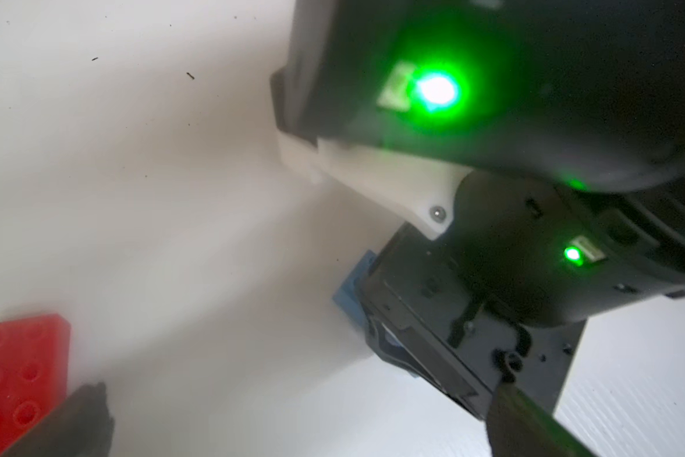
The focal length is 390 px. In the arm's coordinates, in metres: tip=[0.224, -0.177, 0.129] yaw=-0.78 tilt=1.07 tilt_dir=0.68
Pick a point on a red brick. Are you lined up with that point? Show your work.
Red brick: pixel (17, 382)
Spot straight below the gripper: (253, 435)
Gap right in the picture: about -0.106 m
Gap up in the picture: about 0.016 m
Picture right, in the arm's axes = (cos(yaw), sin(yaw)) = (cos(-0.78), sin(-0.78)) = (0.711, -0.703)
Picture up, in the arm's axes = (-sin(yaw), cos(yaw)) = (0.703, 0.711)
Move = gap right * picture right + gap up * picture up = -0.106 * (0.711, -0.703) + 0.016 * (0.703, 0.711) = (-0.064, 0.086) m
Target = tip + move = (0.224, -0.177) + (-0.064, 0.086) = (0.160, -0.091) m
Length of the move = sqrt((-0.064)^2 + 0.086^2) = 0.107 m
Lined up (within 0.02 m)? 0.107 >= 0.02, so no
